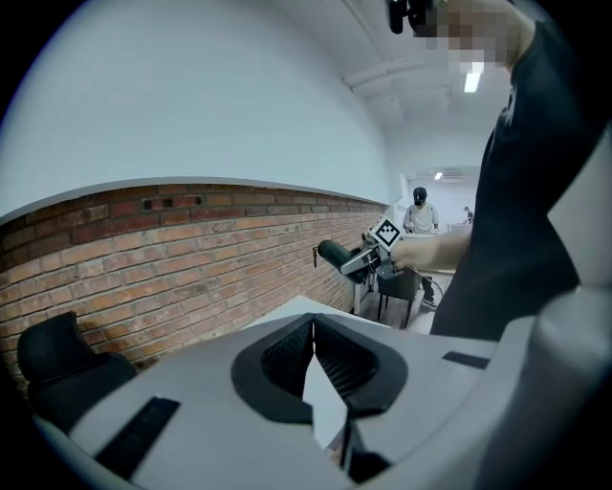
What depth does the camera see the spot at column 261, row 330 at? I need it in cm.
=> Maybe 8.2 centimetres.
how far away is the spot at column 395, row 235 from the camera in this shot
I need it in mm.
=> Looks like 327 millimetres.
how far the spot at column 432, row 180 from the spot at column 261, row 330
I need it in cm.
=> 651.3 centimetres
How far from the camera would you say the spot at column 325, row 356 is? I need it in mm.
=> Roughly 90 millimetres from the viewpoint.
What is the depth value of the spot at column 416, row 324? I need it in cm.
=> I'd say 135.4 centimetres.
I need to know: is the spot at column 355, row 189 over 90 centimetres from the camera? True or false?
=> True.
